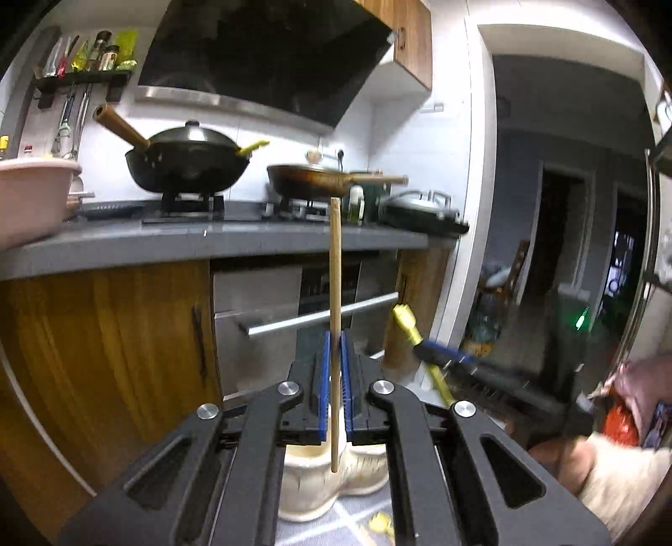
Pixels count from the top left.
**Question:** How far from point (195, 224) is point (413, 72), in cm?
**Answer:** 115.7

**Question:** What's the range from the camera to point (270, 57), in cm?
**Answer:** 67.0

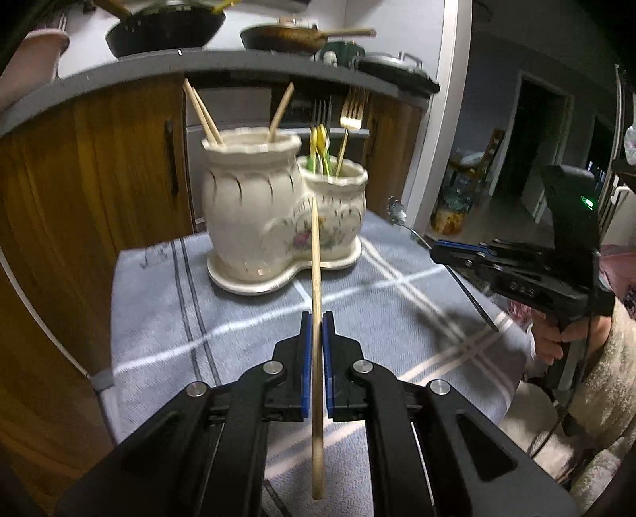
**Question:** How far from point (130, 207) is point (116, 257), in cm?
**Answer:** 11.3

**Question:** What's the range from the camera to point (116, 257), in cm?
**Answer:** 38.9

